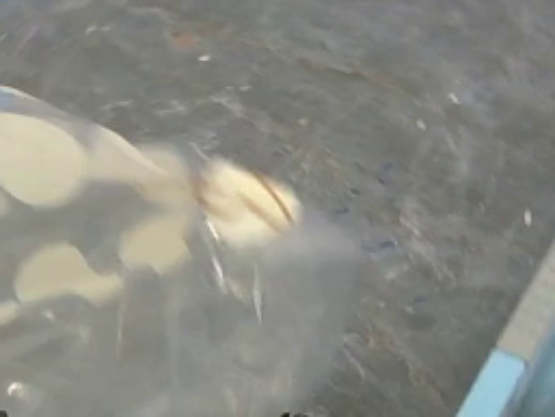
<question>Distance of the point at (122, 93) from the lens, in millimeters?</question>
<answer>463 mm</answer>
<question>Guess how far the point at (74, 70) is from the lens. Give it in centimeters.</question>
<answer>47.5 cm</answer>
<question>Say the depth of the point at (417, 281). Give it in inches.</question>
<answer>15.2 in</answer>
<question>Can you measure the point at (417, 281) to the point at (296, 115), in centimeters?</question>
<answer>11.5 cm</answer>
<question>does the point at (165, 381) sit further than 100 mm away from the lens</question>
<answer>Yes</answer>
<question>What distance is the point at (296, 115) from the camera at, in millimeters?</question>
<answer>450 mm</answer>
